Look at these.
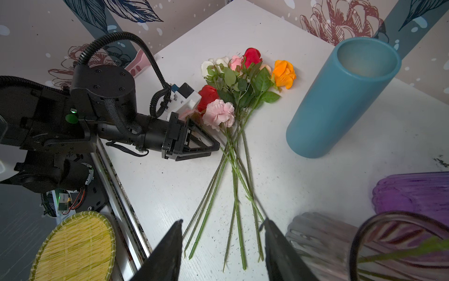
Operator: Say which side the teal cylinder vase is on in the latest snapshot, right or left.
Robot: Right
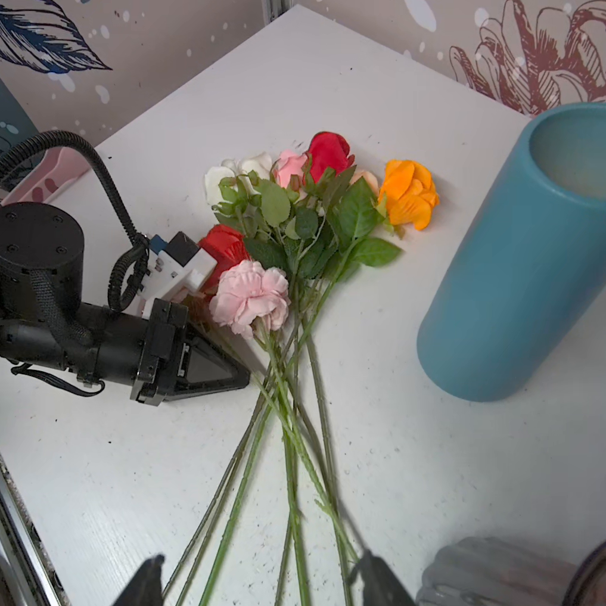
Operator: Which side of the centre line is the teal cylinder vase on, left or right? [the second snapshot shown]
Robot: Right
